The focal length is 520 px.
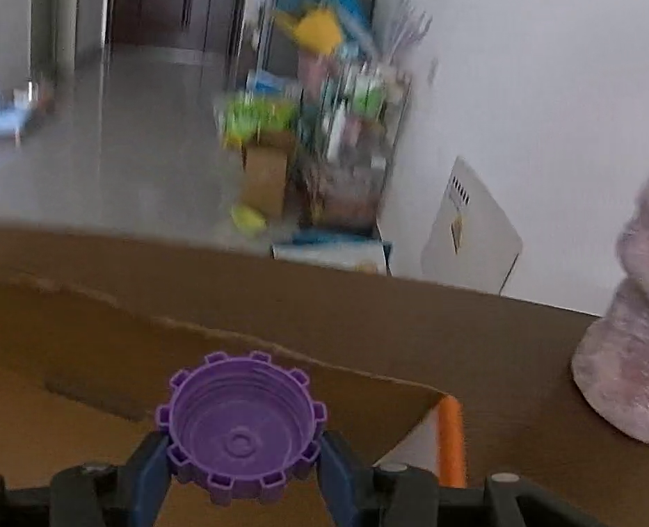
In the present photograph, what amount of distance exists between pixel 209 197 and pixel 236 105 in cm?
62.3

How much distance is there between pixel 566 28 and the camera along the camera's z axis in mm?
852

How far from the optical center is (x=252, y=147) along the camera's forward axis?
1.93 meters

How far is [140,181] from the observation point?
2.14 metres

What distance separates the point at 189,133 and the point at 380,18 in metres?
1.19

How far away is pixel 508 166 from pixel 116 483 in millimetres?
1086

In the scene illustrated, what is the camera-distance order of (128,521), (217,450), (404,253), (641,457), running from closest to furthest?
(128,521), (217,450), (641,457), (404,253)

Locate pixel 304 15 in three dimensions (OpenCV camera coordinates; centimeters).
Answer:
(-6.2, -123.3, 236.0)

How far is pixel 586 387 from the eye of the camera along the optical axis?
1.125ft

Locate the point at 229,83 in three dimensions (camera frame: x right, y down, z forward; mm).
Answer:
(-676, -1367, 3690)

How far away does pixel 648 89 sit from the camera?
63.2cm

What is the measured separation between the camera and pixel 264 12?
2.56 metres

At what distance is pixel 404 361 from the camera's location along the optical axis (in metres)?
0.33

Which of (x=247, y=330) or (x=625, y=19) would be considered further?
(x=625, y=19)

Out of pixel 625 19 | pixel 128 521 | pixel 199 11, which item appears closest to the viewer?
pixel 128 521

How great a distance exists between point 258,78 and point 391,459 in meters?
2.65

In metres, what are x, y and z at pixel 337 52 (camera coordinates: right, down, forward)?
(0.076, -0.872, 2.016)

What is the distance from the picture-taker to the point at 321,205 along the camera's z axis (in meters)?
1.98

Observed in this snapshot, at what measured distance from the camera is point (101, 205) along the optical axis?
1.92m

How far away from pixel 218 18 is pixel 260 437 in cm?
457.5

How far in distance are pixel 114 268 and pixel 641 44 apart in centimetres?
79.6

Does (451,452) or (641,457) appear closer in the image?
(451,452)

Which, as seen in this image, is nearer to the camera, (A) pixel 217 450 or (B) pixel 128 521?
(B) pixel 128 521
